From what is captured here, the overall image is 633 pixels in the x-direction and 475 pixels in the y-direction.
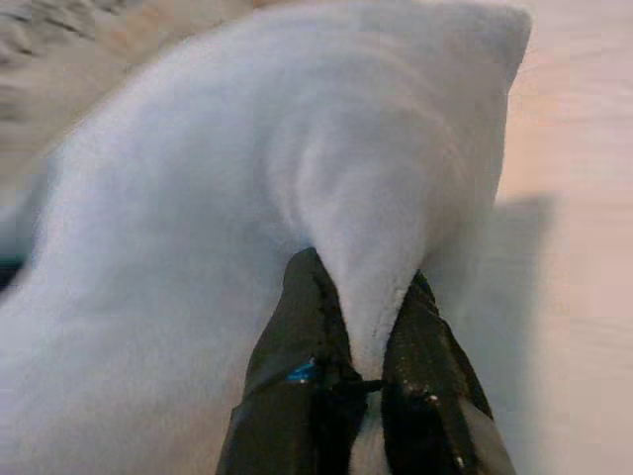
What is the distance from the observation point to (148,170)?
0.114 m

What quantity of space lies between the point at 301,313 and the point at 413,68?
87mm

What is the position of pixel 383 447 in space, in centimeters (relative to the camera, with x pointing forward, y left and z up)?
(6.3, -1.1, -3.4)

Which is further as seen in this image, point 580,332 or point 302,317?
point 580,332

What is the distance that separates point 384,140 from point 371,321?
4.2 cm

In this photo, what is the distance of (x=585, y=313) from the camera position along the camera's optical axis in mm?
250

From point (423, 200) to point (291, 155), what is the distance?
35 mm

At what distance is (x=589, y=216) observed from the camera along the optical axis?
0.992 feet

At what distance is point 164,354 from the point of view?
93mm

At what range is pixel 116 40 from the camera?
688 mm

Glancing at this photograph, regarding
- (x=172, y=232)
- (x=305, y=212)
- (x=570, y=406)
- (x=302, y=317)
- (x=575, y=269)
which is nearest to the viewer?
(x=302, y=317)

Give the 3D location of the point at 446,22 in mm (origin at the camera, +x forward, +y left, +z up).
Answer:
(151, -50, 81)

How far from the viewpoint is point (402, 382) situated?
59 mm

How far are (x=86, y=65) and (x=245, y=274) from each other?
70.0 cm

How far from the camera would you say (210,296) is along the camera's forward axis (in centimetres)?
10.3

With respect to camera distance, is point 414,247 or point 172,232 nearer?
point 414,247

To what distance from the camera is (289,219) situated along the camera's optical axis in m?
0.097

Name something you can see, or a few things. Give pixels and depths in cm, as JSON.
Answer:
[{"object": "pillow", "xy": [366, 247], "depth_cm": 7.1}]
